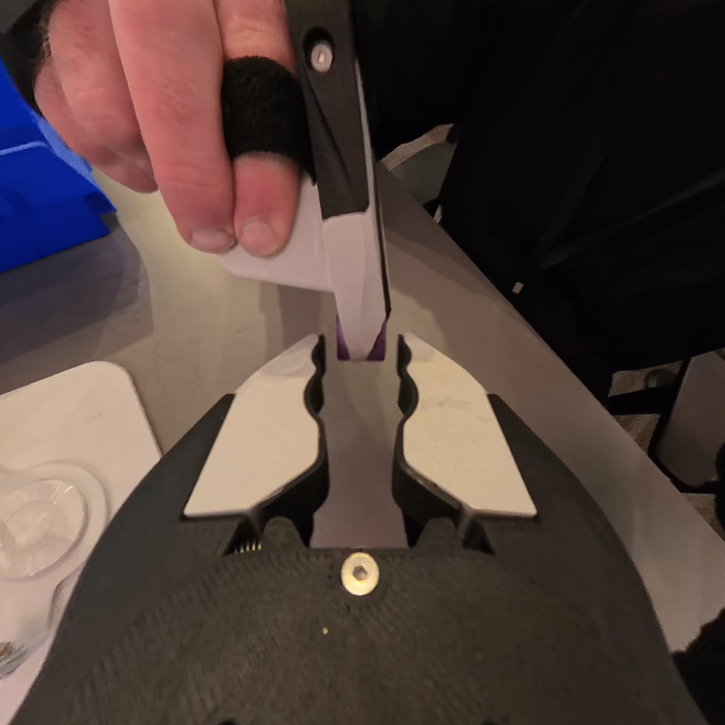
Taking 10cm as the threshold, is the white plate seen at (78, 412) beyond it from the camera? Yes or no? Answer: Yes.
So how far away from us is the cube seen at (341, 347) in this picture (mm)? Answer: Around 126mm.
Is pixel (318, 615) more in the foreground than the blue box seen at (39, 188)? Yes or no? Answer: Yes.
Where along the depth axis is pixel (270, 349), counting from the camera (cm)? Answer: Around 30.4cm.
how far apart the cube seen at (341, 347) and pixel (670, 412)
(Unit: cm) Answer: Around 51.4cm.
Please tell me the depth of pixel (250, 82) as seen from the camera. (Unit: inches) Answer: Around 3.1in.
